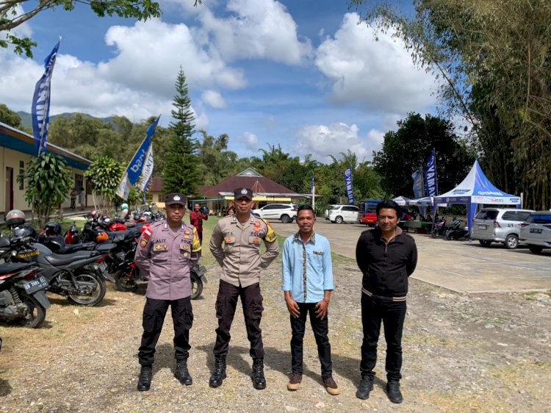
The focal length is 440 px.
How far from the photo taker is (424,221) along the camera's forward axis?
25594 millimetres

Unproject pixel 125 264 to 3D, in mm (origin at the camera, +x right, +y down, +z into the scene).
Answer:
(-2502, 960, 7246)

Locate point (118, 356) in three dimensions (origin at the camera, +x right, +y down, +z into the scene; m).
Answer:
(-1.63, 1.56, 4.53)

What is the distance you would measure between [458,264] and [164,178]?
34.2 m

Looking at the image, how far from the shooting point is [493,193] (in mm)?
19641

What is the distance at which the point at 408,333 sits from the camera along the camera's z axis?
555 centimetres

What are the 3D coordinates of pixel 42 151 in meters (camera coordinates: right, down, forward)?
(-5.42, -1.29, 10.11)

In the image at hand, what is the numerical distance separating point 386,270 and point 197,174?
40552 millimetres

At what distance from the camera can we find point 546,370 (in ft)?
14.4

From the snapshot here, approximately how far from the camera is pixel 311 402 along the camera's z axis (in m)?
3.55

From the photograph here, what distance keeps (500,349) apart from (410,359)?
4.02 ft

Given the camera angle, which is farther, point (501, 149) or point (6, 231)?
point (501, 149)

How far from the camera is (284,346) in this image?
16.2 feet

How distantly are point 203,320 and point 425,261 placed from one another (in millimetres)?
8291

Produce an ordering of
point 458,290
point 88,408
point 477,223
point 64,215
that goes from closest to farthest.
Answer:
point 88,408
point 458,290
point 477,223
point 64,215

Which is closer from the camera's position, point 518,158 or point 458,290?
point 458,290

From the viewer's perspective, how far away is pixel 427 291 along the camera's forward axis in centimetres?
808

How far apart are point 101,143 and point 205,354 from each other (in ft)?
168

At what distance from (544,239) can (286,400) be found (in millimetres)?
13667

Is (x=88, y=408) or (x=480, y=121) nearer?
(x=88, y=408)

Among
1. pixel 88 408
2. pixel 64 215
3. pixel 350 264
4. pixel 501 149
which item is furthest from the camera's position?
pixel 501 149

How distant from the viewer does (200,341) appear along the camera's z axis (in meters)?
5.06

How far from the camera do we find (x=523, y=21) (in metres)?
17.5
